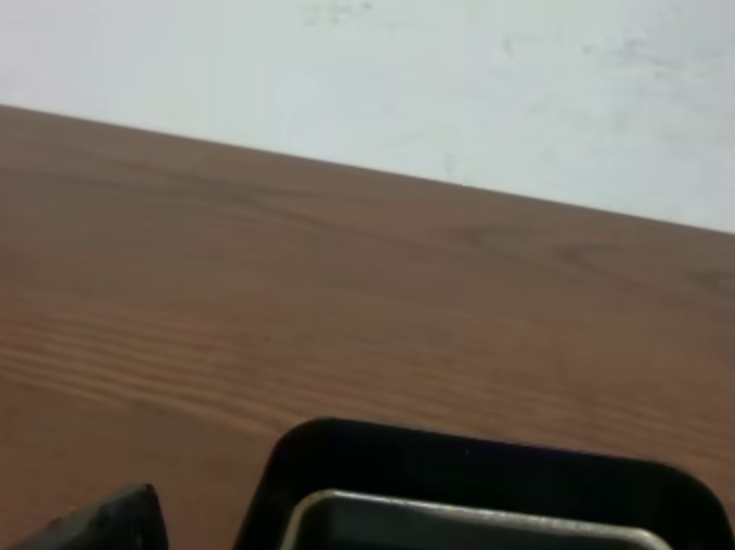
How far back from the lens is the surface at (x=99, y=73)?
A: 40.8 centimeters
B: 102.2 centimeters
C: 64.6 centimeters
C
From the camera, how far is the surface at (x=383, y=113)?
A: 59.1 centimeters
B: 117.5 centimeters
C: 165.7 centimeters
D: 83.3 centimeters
A
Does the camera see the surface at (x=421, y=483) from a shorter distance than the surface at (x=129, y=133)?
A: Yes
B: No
A
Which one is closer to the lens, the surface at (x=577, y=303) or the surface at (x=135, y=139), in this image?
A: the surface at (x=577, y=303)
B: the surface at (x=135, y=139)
A
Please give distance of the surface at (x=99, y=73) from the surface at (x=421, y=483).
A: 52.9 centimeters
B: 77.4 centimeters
A
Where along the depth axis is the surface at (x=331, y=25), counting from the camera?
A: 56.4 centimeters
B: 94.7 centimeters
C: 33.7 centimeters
A
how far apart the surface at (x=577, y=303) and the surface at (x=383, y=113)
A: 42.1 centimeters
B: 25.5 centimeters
B
